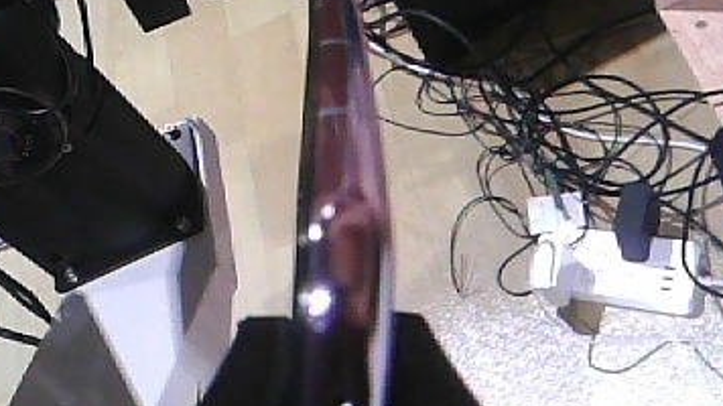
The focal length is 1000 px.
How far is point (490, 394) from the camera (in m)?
1.263
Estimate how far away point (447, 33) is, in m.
1.518
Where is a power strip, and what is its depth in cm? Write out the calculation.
Location: (571, 268)
Opposite edges: (530, 265), (688, 276)
Apparent span = √((688 - 530)² + (276 - 265)²) = 158 px
Physical span ≈ 19.2 cm
Depth = focal length × physical span / apparent span = 1000 × 19.2 / 158 = 121.5 cm
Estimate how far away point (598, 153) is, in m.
1.379
